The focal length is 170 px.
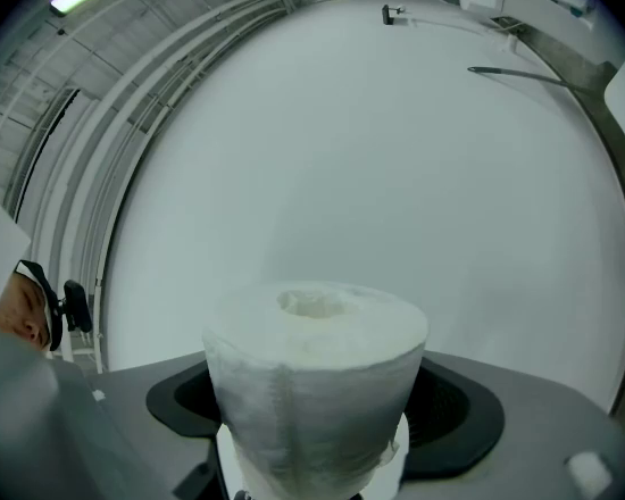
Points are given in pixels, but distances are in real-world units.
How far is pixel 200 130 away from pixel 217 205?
0.372m

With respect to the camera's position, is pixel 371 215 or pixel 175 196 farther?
pixel 175 196

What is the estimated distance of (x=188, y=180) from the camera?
41.4cm

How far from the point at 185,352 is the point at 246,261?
28.0 centimetres

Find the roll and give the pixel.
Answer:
(313, 377)

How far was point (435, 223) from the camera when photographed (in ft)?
0.760

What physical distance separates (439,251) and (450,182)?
121mm

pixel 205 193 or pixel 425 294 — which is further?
pixel 205 193

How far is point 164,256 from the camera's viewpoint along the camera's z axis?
384 millimetres

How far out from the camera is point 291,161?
32.0 cm

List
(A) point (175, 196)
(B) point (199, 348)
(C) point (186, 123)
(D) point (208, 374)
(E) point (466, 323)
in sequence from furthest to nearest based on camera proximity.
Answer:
(C) point (186, 123) > (A) point (175, 196) > (B) point (199, 348) > (E) point (466, 323) > (D) point (208, 374)

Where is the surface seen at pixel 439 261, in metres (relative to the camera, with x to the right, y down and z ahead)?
(0.190, 0.016, 0.222)

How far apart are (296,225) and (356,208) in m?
0.105

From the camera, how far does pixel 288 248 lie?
0.291 m

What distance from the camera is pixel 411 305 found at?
22.5 cm

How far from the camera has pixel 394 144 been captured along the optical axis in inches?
10.48

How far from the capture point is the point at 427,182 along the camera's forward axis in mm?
242

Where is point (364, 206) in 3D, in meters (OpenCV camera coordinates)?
(0.083, -0.071, 0.268)
